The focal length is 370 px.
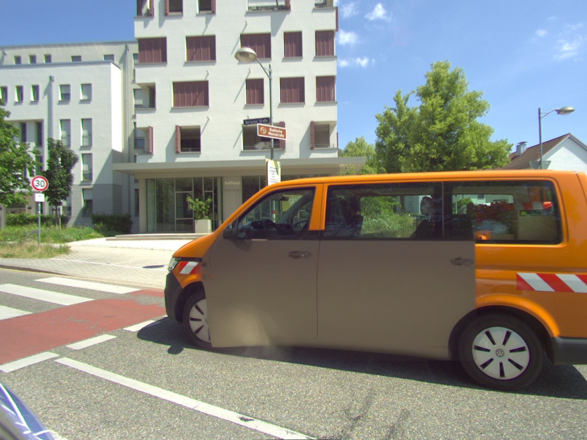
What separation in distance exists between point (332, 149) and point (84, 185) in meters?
21.3

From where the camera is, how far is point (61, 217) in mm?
27067

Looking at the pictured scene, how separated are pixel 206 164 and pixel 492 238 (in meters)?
20.4

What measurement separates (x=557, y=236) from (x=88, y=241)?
23133mm

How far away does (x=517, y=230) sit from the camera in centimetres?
320

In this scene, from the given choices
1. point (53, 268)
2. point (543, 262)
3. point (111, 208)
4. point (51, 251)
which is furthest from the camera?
point (111, 208)

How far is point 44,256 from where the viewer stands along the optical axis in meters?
13.3

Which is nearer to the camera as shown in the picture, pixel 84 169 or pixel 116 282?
pixel 116 282

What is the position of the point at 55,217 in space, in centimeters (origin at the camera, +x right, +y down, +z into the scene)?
(-1726, -19, 2698)

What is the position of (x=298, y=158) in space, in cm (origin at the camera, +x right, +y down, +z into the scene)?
(36, -378, 2311)

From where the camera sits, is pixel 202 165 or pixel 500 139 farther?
pixel 500 139

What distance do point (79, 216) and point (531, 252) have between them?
3420 centimetres

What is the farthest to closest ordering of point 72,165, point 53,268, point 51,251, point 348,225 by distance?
point 72,165, point 51,251, point 53,268, point 348,225

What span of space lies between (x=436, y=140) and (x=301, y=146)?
35.2 ft

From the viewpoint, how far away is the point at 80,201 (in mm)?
30896

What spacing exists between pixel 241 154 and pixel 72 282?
15888 millimetres

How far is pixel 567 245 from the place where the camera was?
2.93m

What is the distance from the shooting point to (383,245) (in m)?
3.42

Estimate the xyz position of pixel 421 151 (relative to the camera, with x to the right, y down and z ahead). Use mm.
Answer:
(9277, -4844, 26258)

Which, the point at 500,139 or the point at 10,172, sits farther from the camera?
the point at 500,139

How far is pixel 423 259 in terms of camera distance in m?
3.25

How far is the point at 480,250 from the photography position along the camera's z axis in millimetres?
3116

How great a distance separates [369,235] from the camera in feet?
11.6
